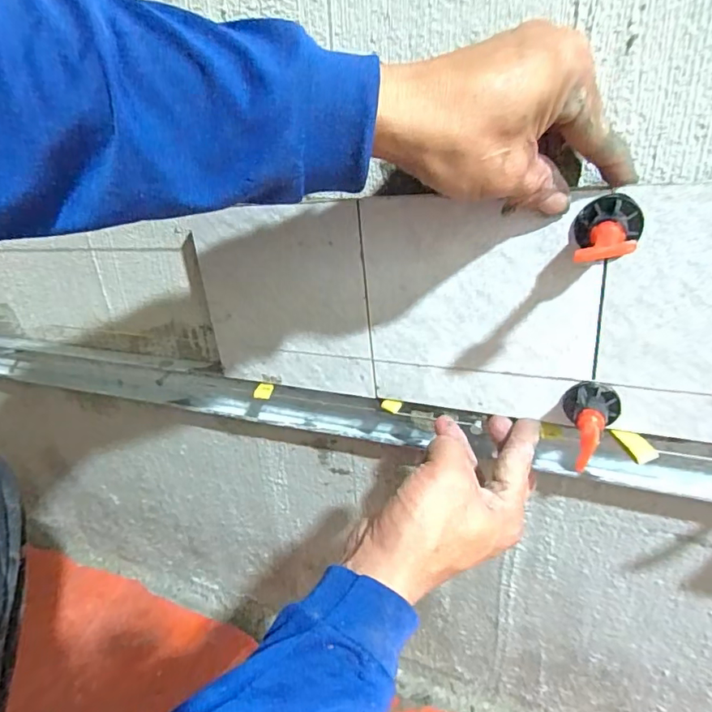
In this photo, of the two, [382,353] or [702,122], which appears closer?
[702,122]

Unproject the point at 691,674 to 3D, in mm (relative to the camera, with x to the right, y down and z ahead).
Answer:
(271, 257, 405)

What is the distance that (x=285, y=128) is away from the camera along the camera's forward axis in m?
0.210

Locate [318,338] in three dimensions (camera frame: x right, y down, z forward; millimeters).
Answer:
(-29, -13, 393)

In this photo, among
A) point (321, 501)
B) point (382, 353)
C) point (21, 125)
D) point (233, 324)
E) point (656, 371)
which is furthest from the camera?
point (321, 501)

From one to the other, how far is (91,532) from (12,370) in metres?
0.297

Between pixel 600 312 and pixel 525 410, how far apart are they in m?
0.082

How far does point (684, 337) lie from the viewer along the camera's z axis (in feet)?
0.919

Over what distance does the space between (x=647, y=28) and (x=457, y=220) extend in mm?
128

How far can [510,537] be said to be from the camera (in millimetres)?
280

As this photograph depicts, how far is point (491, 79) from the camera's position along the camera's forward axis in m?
0.210

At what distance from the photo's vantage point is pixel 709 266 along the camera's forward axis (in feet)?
0.857

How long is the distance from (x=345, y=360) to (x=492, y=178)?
7.58 inches

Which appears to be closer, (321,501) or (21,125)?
(21,125)

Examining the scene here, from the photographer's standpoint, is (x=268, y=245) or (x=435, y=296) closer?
(x=435, y=296)

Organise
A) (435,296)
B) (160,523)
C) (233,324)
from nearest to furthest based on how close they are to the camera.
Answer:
(435,296) < (233,324) < (160,523)

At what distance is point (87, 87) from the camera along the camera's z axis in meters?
0.206

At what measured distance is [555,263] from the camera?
293 mm

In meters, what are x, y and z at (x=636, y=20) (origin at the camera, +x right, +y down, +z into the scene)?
(0.139, -0.165, 0.251)

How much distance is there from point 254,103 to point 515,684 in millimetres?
563

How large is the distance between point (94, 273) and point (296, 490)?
30.4 cm

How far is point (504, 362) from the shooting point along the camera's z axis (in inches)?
13.07

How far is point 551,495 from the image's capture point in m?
0.389
